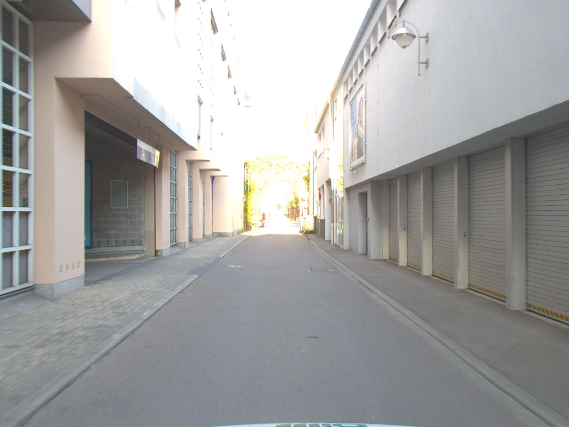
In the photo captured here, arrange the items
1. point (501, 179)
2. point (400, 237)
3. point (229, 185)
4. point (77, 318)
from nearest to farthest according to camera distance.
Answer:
1. point (77, 318)
2. point (501, 179)
3. point (400, 237)
4. point (229, 185)

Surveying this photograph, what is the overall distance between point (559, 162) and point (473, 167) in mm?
3439

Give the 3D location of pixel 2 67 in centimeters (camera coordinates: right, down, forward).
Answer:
(-504, -248, 1031)

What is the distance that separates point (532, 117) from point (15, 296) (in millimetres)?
8017

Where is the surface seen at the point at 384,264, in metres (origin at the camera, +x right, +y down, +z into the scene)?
(2.98, 1.46, 17.07)

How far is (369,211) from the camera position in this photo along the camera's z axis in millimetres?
20314

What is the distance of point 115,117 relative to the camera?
45.2ft

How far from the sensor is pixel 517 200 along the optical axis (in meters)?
9.07

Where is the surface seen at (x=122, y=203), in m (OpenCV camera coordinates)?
(-5.29, -0.33, 18.87)

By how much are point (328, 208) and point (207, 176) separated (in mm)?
7455

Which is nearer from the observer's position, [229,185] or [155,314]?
[155,314]

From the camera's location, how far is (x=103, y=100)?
11764mm

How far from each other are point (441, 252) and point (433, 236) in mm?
609

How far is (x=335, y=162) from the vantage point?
95.6 feet

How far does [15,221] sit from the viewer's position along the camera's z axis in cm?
913

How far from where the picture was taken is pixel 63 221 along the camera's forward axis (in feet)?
33.5

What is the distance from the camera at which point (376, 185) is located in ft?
65.0

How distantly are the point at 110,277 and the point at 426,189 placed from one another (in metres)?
7.86

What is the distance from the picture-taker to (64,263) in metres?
10.3

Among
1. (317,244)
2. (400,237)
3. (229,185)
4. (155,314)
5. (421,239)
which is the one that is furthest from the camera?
(229,185)

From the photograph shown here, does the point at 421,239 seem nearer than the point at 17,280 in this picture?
No

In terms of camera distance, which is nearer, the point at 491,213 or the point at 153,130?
the point at 491,213

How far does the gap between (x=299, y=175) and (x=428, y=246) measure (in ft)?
132
